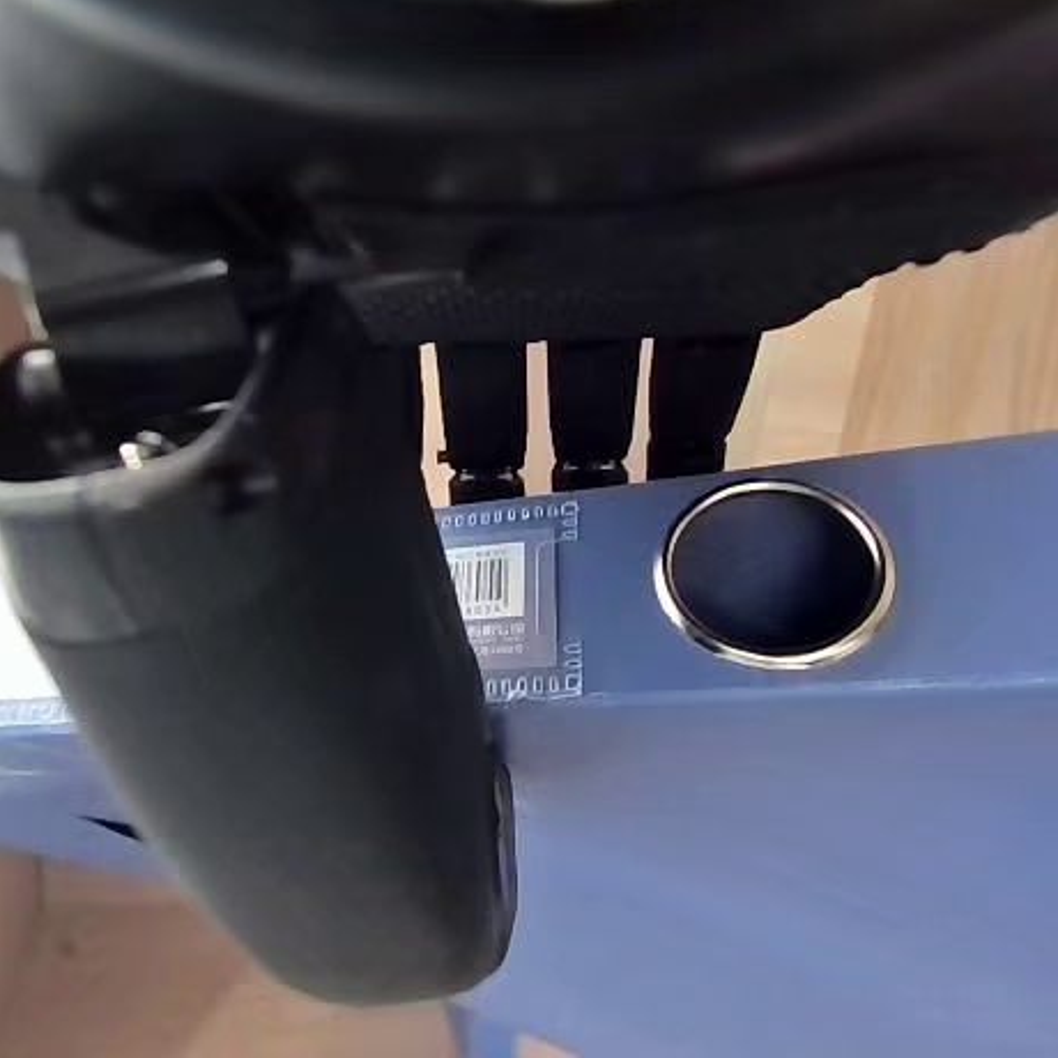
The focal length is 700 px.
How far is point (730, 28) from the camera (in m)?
0.043
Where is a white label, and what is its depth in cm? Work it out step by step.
Position in the image: (486, 573)
Edges: (484, 547), (489, 618)
Size in pixels = √((489 - 484)² + (618 - 547)²) = 71 px
Physical size ≈ 1.1 cm
Distance = focal length · physical size / size in pixels = 700 · 1.1 / 71 = 10.8 cm
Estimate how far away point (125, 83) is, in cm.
4.6
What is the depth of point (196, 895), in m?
0.071
